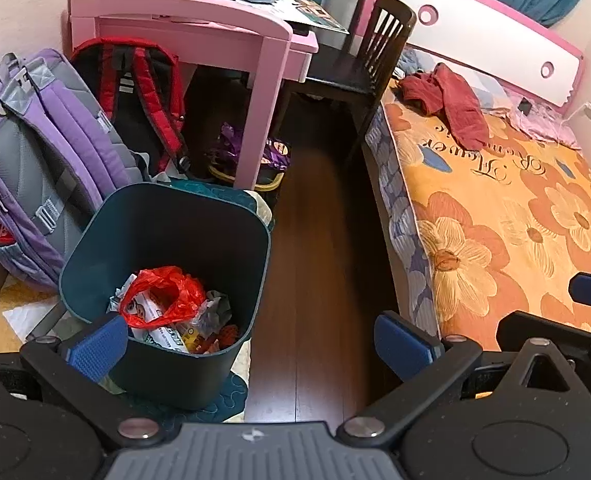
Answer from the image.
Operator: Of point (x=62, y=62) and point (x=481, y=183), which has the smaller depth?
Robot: Point (x=62, y=62)
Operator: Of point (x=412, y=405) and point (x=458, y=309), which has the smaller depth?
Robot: Point (x=412, y=405)
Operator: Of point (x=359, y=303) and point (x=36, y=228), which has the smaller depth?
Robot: Point (x=36, y=228)
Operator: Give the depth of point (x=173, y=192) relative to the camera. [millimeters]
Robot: 494 mm
